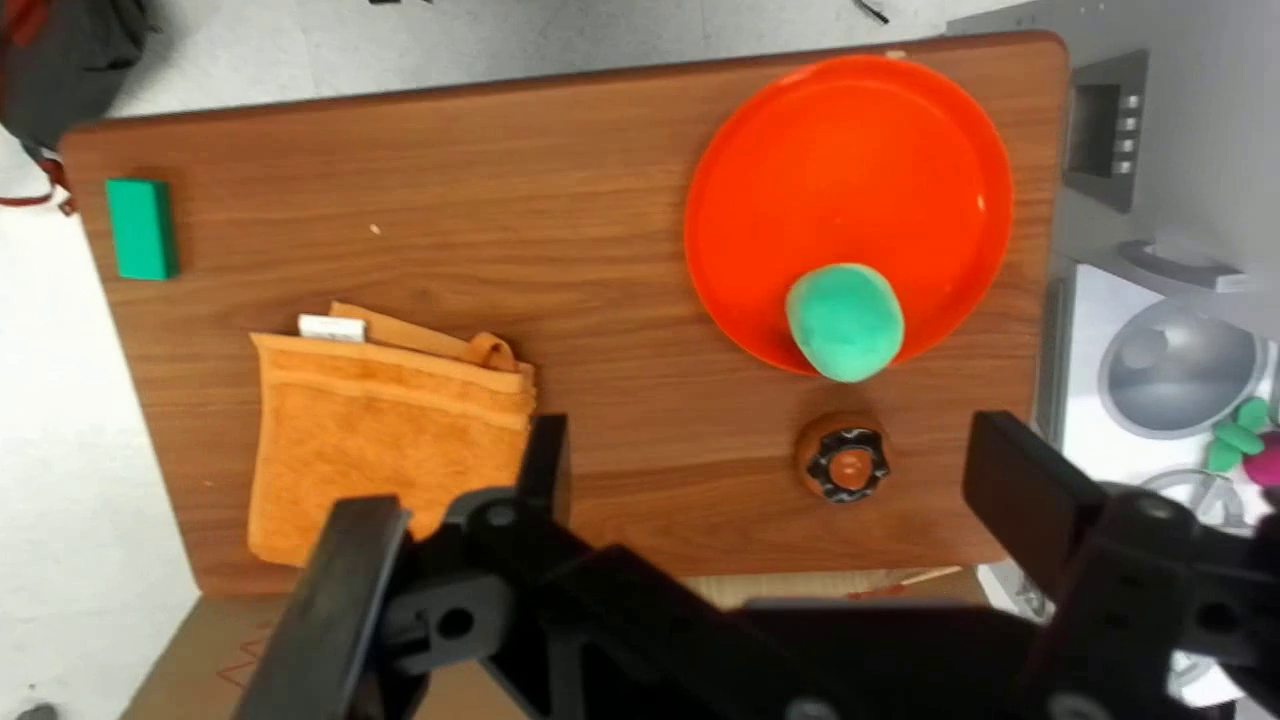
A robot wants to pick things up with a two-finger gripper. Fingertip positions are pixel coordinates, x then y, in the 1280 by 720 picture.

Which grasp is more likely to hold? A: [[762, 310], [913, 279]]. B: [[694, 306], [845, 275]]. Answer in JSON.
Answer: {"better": "A", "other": "finger_hits_object"}

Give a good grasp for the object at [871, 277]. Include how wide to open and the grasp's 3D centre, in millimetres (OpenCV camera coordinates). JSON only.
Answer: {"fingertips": [[782, 353], [904, 275]], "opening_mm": 81, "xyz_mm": [116, -28, 428]}

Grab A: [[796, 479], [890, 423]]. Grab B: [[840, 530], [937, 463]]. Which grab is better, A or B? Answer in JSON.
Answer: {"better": "A", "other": "misses"}

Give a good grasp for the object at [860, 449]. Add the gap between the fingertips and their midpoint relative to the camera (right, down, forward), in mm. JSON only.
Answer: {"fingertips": [[784, 473], [902, 428]], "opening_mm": 83, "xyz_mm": [133, 59, 492]}

